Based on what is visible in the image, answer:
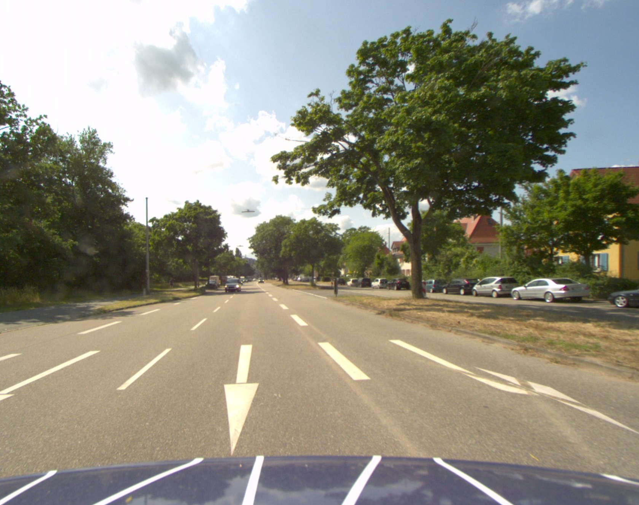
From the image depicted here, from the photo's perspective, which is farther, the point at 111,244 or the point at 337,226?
the point at 337,226

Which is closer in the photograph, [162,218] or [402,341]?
[402,341]

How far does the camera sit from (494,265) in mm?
32832

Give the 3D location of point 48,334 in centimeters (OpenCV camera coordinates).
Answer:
(-914, 273, 1006)

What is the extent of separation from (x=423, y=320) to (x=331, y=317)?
3249 millimetres

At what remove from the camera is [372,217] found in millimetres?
22543

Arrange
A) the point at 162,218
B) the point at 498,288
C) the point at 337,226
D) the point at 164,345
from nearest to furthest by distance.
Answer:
1. the point at 164,345
2. the point at 498,288
3. the point at 162,218
4. the point at 337,226

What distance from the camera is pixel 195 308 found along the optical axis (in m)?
19.3

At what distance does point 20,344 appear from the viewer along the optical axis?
8.48 m

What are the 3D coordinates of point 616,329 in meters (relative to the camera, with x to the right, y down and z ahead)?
(7.00, 1.93, 9.64)

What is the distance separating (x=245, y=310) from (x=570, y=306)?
55.2 feet

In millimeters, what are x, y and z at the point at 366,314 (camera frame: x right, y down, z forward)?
(1736, 2499, 14161)

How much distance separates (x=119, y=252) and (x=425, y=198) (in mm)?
32179

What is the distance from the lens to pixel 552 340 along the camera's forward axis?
8.20 m

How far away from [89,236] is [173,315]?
74.1 ft

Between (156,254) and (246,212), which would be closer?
(246,212)

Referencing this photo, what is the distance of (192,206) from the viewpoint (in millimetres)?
42393

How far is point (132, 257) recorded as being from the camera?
35764 millimetres

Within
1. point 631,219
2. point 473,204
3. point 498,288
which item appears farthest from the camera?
point 498,288

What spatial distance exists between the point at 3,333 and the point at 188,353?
8.76 metres

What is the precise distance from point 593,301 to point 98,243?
4225 centimetres

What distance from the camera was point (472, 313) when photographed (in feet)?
41.5

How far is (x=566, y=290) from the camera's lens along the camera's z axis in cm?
2249
